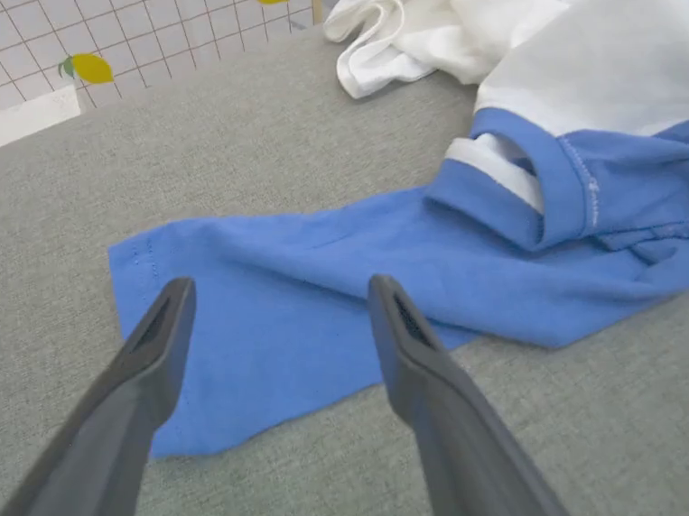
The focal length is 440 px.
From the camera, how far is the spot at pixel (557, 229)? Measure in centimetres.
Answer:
18.0 cm.
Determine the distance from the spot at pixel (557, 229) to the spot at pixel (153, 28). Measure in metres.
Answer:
0.751 m.
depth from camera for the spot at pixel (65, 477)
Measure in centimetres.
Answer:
5.6 cm.
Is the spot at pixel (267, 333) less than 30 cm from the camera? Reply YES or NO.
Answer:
YES.
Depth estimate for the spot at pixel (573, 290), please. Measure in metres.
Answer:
0.175 m.
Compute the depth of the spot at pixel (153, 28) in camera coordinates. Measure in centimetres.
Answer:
69.4 cm.
